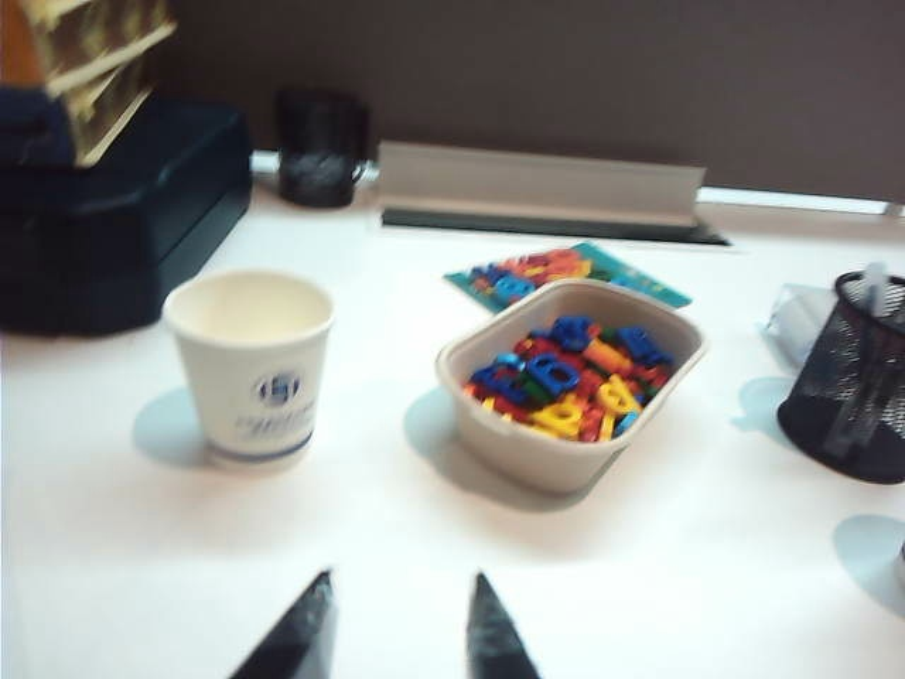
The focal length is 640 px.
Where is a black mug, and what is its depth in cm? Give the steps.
Position in the image: (323, 146)
Edge pixels: (322, 88), (322, 208)
Size in pixels = 208 - 88 = 120 px
Physical size: about 11.8 cm
Distance = focal length * physical size / size in pixels = 640 * 11.8 / 120 = 62.9 cm
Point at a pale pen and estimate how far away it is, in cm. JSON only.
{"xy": [874, 290], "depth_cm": 35.4}
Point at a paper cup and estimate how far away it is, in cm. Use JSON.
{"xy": [255, 361], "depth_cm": 27.5}
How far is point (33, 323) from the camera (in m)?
0.391
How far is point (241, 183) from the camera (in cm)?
56.4
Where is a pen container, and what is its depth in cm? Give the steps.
Position in the image: (850, 382)
Edge pixels: (840, 276), (840, 473)
Size in pixels = 473 - 276 = 197 px
Physical size: about 11.7 cm
Distance = focal length * physical size / size in pixels = 640 * 11.7 / 197 = 38.0 cm
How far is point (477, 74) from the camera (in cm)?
66.3
